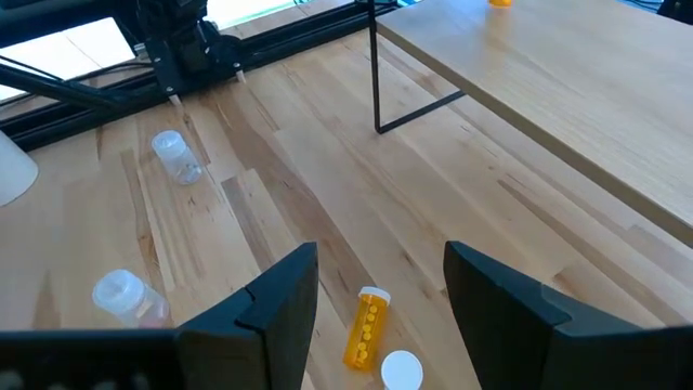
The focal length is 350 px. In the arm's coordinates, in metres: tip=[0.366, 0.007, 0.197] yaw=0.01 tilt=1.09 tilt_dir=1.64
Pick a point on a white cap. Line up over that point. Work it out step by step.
White cap: pixel (401, 369)
Where the gripper would land: (398, 381)
Gap right in the image: about 0.003 m
Gap up in the image: about 0.006 m
Image right, in the arm's axes = (cos(yaw), sin(yaw)) = (cos(0.01), sin(0.01)) = (1.000, 0.010)
Image up, in the arm's axes = (-sin(yaw), cos(yaw)) = (-0.010, 1.000)
Move = gap right * image right + gap up * image up = 0.003 * (1.000, 0.010) + 0.006 * (-0.010, 1.000) = (0.003, 0.006) m
Goal = tip + move = (0.366, 0.007) + (0.003, 0.006) = (0.369, 0.013) m
Distance to move = sqrt(0.003^2 + 0.006^2) = 0.007 m
Already lined up (within 0.02 m)? 0.007 < 0.02, so yes
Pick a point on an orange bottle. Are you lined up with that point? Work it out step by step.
Orange bottle: pixel (374, 297)
Where the gripper would land: (398, 381)
Gap right in the image: about -0.015 m
Gap up in the image: about 0.074 m
Image right, in the arm's axes = (cos(yaw), sin(yaw)) = (cos(0.01), sin(0.01)) = (1.000, 0.010)
Image up, in the arm's axes = (-sin(yaw), cos(yaw)) = (-0.010, 1.000)
Move = gap right * image right + gap up * image up = -0.015 * (1.000, 0.010) + 0.074 * (-0.010, 1.000) = (-0.016, 0.074) m
Goal = tip + move = (0.366, 0.007) + (-0.016, 0.074) = (0.350, 0.081) m
Distance to move = sqrt((-0.016)^2 + 0.074^2) = 0.076 m
Lined up (within 0.02 m)? 0.076 >= 0.02, so no
